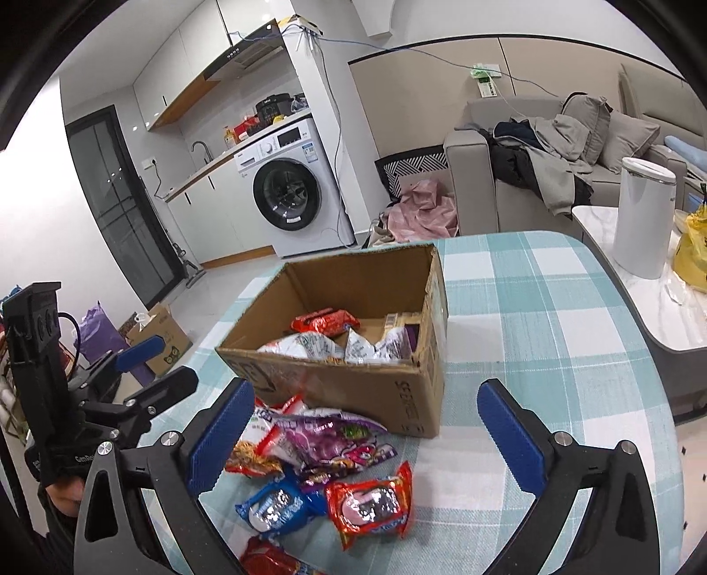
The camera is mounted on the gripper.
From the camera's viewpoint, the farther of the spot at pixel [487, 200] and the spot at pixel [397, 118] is the spot at pixel [397, 118].
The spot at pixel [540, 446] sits 0.2 feet from the camera.
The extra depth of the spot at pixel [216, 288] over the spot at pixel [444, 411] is 6.6 feet.
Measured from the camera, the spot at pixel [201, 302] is 7.0 feet away.
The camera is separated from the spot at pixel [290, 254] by 7.1 feet.
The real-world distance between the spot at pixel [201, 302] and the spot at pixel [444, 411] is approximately 8.0 feet.
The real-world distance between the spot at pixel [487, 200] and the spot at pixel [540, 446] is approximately 4.5 feet.
